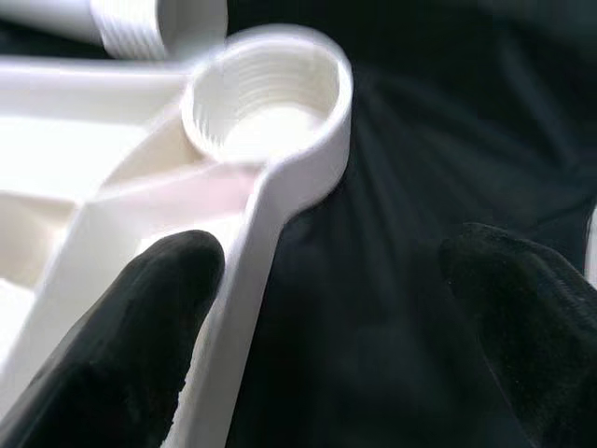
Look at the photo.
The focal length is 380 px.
Prompt: What's the distance from my viewpoint to pixel (403, 86)?
Response: About 17.7cm.

Prompt: Compared to pixel (201, 272), how much farther from the lens is pixel (569, 189)?
Response: About 5.3cm.

Prompt: how far away is pixel (269, 133) from the camera in this shot
Response: About 17.0cm.

